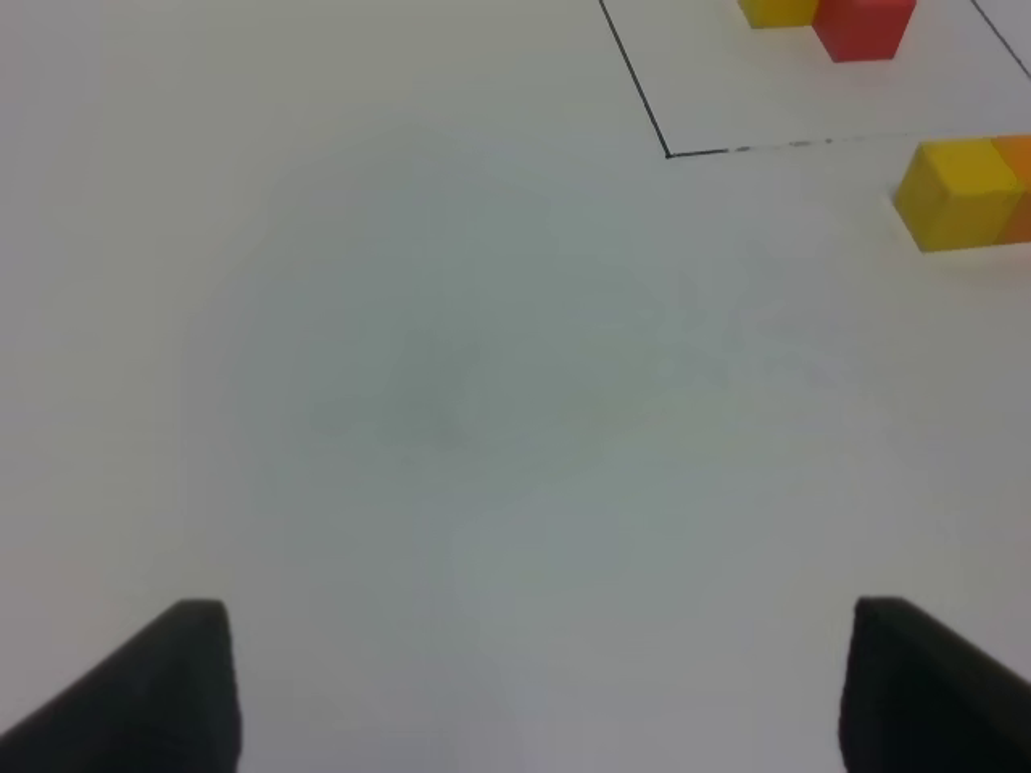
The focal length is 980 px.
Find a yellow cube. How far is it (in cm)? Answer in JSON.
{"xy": [957, 197], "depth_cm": 47.9}
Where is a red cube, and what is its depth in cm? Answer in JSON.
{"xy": [861, 31], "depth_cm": 59.2}
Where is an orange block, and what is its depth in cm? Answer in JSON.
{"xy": [1015, 148], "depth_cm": 49.6}
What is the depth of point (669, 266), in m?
0.49
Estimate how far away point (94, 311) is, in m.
0.46
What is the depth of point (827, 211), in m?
0.52
